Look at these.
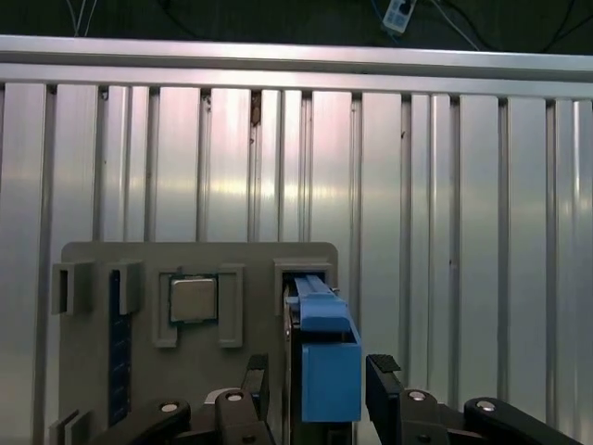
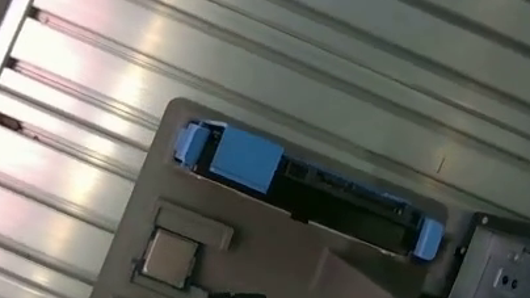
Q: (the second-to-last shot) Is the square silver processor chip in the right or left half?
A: left
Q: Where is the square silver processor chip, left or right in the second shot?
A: left
